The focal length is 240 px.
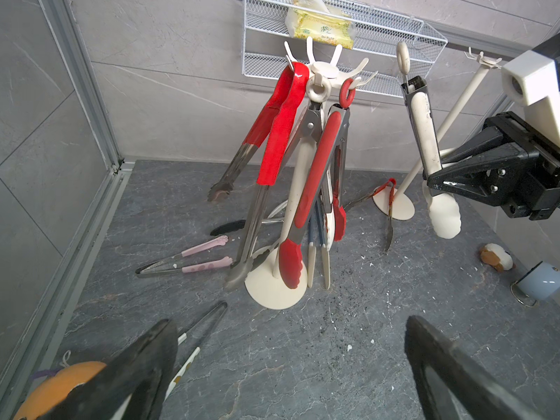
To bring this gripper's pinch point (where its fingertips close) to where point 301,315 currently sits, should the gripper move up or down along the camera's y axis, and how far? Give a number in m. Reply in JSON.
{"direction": "down", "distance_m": 0.149}

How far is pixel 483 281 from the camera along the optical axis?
0.60 meters

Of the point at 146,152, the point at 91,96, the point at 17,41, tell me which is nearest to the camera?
the point at 17,41

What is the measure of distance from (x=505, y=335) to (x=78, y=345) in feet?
2.73

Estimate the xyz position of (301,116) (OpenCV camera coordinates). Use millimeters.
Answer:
(22, -89, 234)

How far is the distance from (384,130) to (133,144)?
0.78 metres

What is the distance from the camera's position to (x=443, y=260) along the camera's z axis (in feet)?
2.03

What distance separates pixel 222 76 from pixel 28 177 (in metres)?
0.43

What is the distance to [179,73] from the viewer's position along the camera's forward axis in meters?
0.58

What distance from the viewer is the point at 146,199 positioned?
1.971 feet

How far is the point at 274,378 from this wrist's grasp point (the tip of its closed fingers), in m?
0.38

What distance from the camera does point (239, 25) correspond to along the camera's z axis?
52.2cm

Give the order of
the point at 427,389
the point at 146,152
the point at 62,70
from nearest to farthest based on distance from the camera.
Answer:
the point at 427,389 → the point at 62,70 → the point at 146,152

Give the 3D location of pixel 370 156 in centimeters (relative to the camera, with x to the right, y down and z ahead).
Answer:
(33.1, -18.3, 83.7)

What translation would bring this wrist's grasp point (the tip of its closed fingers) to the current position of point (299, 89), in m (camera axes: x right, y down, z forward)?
(0.014, -0.153, 0.118)

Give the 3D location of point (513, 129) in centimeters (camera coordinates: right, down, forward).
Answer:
(23.7, -7.6, 22.3)

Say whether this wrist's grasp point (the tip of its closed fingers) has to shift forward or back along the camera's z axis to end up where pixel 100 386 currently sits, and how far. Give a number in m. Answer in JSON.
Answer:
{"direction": "back", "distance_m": 0.031}

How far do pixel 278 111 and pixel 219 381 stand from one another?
1.297 feet

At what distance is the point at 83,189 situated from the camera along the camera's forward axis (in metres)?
0.59

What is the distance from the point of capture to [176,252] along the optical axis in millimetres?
522

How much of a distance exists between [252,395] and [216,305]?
0.496 feet

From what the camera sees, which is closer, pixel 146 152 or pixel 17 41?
pixel 17 41

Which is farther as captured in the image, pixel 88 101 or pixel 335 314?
pixel 88 101

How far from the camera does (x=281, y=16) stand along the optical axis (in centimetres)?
43.8

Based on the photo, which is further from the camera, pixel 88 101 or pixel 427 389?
pixel 88 101

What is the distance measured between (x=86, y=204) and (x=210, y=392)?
1.687 ft

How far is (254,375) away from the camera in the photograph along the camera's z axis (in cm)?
40.3
